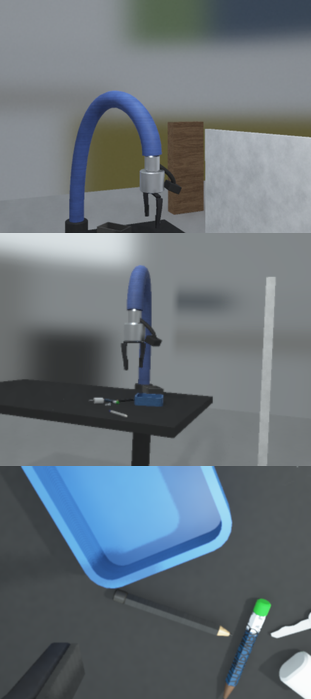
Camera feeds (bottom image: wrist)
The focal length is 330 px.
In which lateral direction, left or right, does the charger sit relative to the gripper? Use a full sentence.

To center on the charger, the arm must translate right.

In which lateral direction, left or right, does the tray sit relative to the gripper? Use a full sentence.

To center on the tray, the arm must translate left.

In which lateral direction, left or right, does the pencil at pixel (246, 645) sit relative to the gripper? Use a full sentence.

To center on the pencil at pixel (246, 645), the arm must translate right.

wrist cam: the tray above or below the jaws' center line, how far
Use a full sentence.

In the eye-in-hand camera, the up/down gap between the gripper's aim and the tray is 1.7 centimetres up.

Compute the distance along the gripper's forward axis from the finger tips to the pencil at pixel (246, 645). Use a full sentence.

In the gripper's forward direction, the gap from the tips to the pencil at pixel (246, 645) measures 11.4 centimetres.

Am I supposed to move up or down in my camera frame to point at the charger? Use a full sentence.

For the fingers to point right at the charger, the wrist-cam view says move down.

